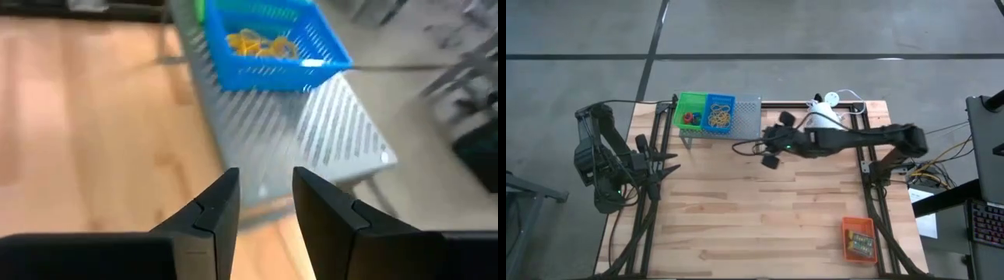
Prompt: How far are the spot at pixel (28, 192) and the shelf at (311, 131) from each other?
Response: Roughly 318 mm.

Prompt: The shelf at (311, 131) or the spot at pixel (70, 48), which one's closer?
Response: The shelf at (311, 131).

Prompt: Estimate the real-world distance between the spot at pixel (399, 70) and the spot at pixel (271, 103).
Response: Roughly 3002 mm.

